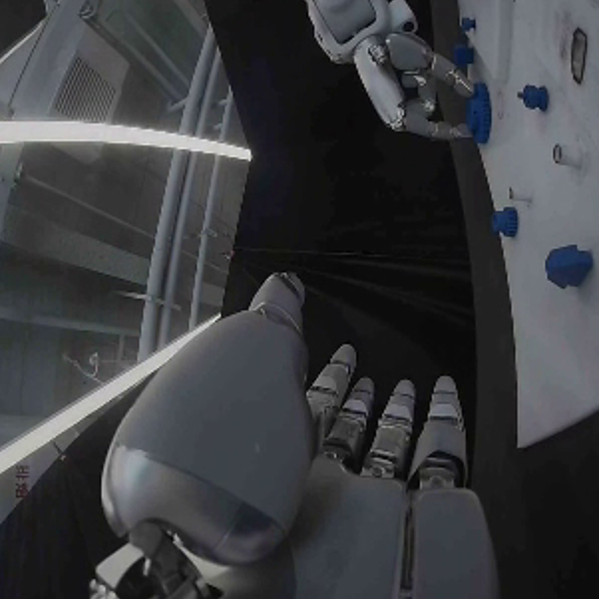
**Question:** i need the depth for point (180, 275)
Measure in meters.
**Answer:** The depth is 2.122 meters.

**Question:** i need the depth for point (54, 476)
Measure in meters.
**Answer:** The depth is 0.604 meters.

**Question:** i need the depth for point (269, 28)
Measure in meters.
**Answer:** The depth is 1.177 meters.

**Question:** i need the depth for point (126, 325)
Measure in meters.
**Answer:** The depth is 2.029 meters.

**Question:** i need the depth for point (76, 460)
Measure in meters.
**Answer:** The depth is 0.680 meters.

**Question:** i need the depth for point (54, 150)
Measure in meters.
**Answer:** The depth is 1.421 meters.

